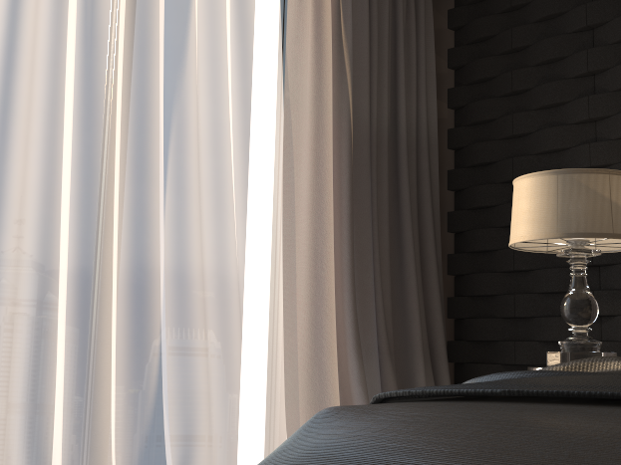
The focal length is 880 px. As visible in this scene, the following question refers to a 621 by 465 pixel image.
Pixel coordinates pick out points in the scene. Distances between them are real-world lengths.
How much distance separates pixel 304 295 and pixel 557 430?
2.47 meters

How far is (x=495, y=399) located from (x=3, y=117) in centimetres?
189

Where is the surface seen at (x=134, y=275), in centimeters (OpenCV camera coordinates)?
(-58, 14, 299)

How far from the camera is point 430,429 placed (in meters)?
1.22

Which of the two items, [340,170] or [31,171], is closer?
[31,171]

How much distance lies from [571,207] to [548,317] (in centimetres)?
94

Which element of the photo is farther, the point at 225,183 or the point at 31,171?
the point at 225,183

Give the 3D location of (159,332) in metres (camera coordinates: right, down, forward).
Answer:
(-0.49, 0.33, 2.97)

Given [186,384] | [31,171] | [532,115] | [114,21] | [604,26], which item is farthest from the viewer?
[532,115]

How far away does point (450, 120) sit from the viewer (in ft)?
13.9

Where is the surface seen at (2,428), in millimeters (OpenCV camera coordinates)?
(-873, 558, 2604)

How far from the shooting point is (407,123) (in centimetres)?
409

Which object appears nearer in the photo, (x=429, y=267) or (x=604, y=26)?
(x=604, y=26)

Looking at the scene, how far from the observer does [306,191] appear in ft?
11.7

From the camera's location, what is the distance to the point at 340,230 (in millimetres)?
3600

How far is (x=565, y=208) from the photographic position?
2.73m

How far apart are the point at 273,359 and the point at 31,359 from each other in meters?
1.00

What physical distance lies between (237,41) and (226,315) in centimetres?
106

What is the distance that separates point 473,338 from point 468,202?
616 mm

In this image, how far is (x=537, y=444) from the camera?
1047 mm

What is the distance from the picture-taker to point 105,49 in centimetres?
289

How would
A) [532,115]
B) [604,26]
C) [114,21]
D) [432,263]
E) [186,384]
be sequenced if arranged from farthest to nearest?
[432,263], [532,115], [604,26], [186,384], [114,21]

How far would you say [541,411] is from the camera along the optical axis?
1.17 m
